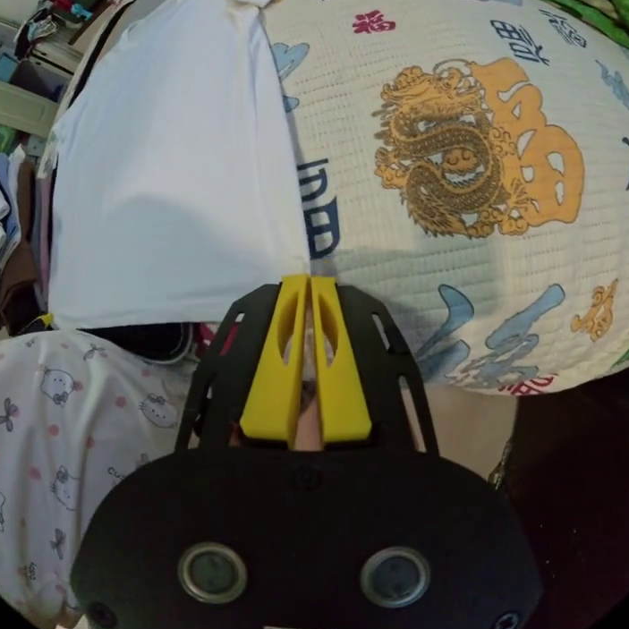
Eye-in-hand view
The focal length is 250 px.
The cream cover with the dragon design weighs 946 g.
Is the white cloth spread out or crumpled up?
The white cloth is spread out mostly flat.
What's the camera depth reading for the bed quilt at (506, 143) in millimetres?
179 mm, roughly.
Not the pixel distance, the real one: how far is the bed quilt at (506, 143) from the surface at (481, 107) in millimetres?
approx 50 mm
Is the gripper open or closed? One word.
Closed
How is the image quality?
Slightly soft, with dim lighting
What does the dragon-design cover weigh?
946 g
